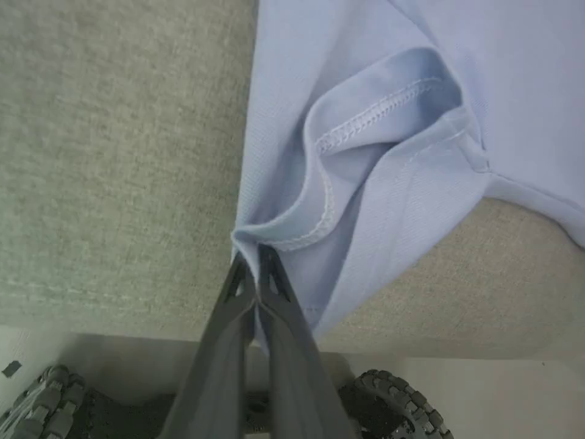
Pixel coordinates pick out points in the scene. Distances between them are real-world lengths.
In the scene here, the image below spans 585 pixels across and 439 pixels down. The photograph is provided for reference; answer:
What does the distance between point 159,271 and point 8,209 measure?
5.5 cm

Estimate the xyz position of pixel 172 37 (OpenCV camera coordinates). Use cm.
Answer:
(-4.3, -6.6, 10.3)

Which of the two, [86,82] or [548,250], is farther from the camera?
[548,250]

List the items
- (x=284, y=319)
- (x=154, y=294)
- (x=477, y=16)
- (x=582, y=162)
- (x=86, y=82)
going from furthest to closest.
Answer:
1. (x=582, y=162)
2. (x=477, y=16)
3. (x=154, y=294)
4. (x=86, y=82)
5. (x=284, y=319)

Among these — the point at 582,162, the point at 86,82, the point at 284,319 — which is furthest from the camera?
the point at 582,162

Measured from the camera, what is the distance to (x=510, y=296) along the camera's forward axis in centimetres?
23.7

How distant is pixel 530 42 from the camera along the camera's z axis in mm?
180

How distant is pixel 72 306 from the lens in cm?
11.3

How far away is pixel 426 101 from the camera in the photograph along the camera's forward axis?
133mm

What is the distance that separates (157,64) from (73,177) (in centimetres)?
5.0

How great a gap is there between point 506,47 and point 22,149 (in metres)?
0.24

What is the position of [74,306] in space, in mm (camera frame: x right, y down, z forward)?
(-87, 35, 113)

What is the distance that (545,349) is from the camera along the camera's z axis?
1.008 ft

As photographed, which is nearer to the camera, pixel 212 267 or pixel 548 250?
pixel 212 267

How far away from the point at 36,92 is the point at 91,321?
0.09m

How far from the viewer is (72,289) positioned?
107 millimetres

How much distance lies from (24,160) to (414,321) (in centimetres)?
21.2

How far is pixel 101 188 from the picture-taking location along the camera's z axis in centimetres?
10.1

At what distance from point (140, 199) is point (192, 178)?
0.83 inches

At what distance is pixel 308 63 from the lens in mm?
104

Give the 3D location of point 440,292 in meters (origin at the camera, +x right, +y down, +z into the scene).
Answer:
(0.092, 0.046, 0.195)

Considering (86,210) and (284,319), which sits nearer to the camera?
(284,319)

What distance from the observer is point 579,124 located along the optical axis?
0.21m
